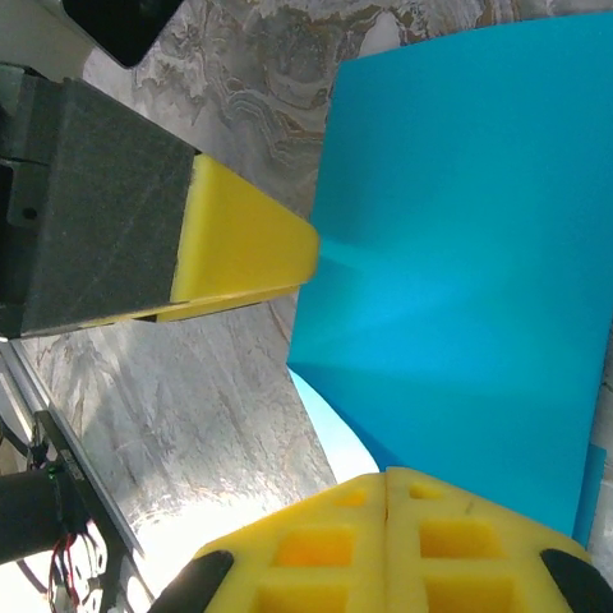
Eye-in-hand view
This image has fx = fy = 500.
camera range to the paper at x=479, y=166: 14.0cm.
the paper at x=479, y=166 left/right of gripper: Right.
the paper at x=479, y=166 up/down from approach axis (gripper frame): Up by 4.8cm.
